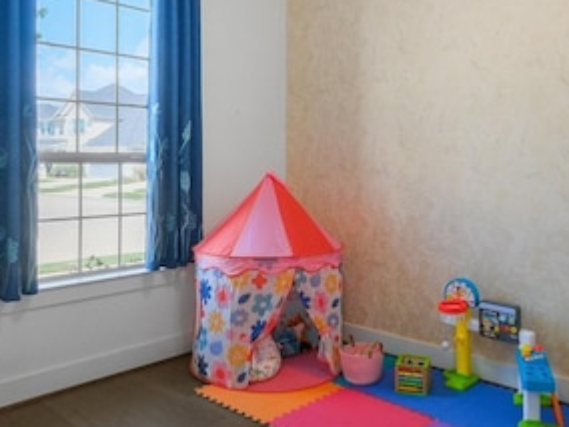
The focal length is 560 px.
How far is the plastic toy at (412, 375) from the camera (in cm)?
284.0
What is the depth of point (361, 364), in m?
2.953
